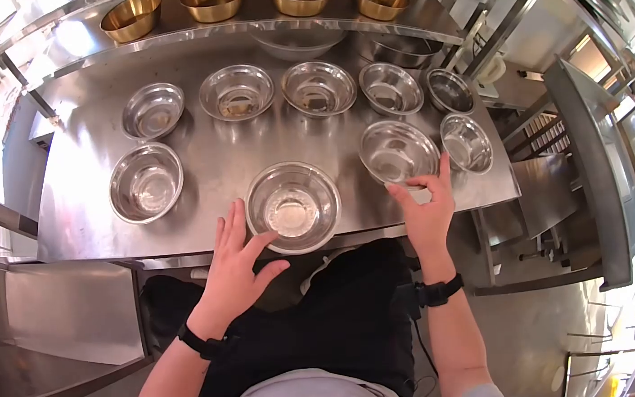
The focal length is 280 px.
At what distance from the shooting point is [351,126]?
2.110 feet

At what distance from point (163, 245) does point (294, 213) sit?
244 mm

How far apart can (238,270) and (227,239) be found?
0.058 meters

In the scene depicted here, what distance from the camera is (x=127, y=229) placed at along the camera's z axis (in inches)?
16.72

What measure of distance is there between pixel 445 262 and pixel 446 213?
7.6cm

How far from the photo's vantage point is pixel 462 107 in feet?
2.091

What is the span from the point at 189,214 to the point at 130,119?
0.814 ft

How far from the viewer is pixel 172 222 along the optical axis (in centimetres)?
47.6

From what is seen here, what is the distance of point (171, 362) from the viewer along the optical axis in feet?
0.957

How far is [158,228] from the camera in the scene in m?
0.456

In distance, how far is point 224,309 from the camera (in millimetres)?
343

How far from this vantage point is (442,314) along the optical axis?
0.370 meters

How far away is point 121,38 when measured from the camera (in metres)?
0.388

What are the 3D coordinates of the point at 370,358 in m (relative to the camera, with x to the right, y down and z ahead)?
(0.121, 0.351, 0.526)

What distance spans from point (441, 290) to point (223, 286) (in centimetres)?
31.6

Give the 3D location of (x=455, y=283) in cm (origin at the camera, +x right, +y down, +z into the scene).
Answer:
(21.3, 13.1, 37.4)

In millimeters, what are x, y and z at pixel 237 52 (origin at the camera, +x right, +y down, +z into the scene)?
(-201, -376, 618)

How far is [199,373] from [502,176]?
0.758 meters
